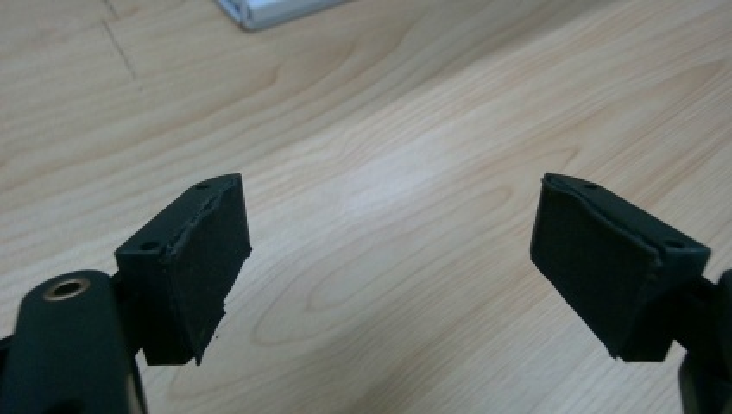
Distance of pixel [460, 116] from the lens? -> 20.3 cm
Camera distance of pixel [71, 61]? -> 21.0 cm
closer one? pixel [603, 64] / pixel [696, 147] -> pixel [696, 147]
